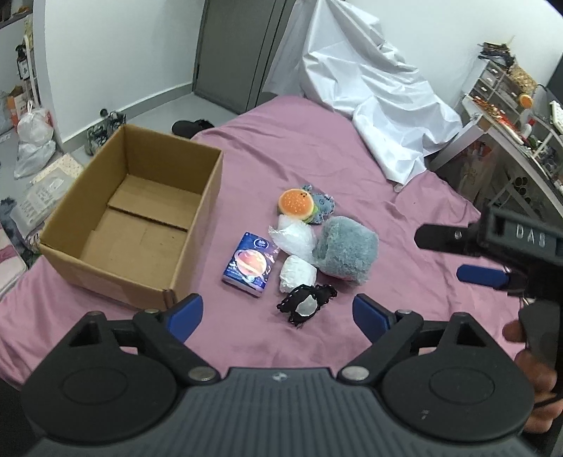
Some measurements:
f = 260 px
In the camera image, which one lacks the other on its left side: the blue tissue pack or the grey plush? The blue tissue pack.
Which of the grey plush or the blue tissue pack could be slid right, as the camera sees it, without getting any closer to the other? The grey plush.
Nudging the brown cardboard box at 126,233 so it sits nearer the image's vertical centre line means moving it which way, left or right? Right.
